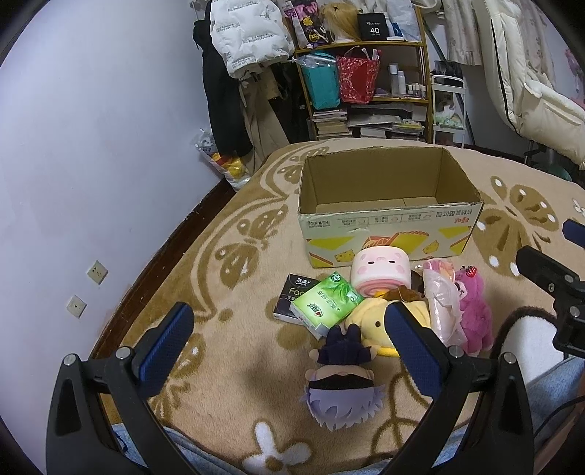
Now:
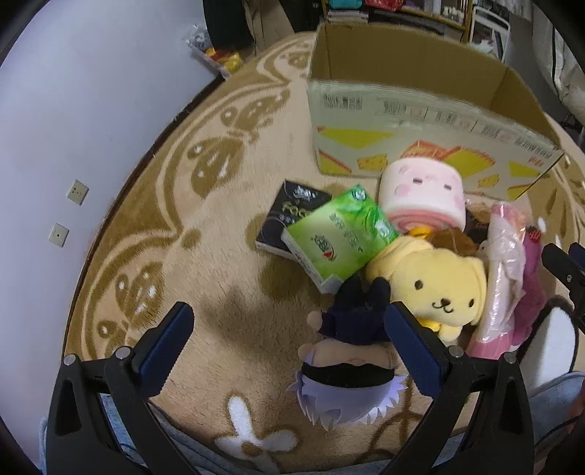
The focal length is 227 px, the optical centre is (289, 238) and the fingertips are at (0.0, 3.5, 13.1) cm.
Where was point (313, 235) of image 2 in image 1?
[308, 304]
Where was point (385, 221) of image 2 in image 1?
[354, 291]
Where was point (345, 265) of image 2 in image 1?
[329, 319]
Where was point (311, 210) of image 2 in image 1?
[306, 290]
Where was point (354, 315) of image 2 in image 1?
[339, 345]
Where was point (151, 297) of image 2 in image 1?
[194, 355]
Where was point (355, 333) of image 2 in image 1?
[341, 358]
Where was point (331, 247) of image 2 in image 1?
[319, 309]
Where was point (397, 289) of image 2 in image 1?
[364, 328]
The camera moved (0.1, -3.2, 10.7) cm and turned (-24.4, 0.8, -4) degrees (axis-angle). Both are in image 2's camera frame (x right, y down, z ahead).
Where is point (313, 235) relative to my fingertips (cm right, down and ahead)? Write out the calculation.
Same point in image 1: (308, 304)
Lens distortion: too large to triangulate
Estimated depth ≈ 15.1 cm
Right of the camera = (x - centre x) * depth / focal length = (313 - 289) * 15.1 / 227 = 1.6 cm
Down from the camera = (y - centre y) * depth / focal length = (235 - 238) * 15.1 / 227 = -0.2 cm
Offset = (right, down, depth) - fingertips = (1.6, -0.2, 15.1) - (0.0, 3.5, 13.1) = (1.6, -3.7, 2.0) cm
Between the fingers? no
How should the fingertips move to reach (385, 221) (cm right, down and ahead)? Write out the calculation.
Same point in image 1: (354, 291)
Lens distortion: small
Without the rotation = (354, 291) rotated by (24.4, -0.8, 4) degrees = (349, 197)
Shift in x = 349 - 385 = -36 px
Pixels from centre = 349 - 289 = 60 px
Depth = (focal length * move right - pixels from centre * move ahead) / shift = (227 * 0.1 - 60 * 10.7) / (-36) = (22.7 - 642) / (-36) = -619.3 / (-36) = 17.2 cm
Right of the camera ≈ 7.9 cm
Down from the camera ≈ -1.4 cm
Offset = (right, down, depth) - fingertips = (7.9, -1.4, 17.2) - (0.0, 3.5, 13.1) = (7.9, -4.9, 4.1) cm
Between the fingers? no
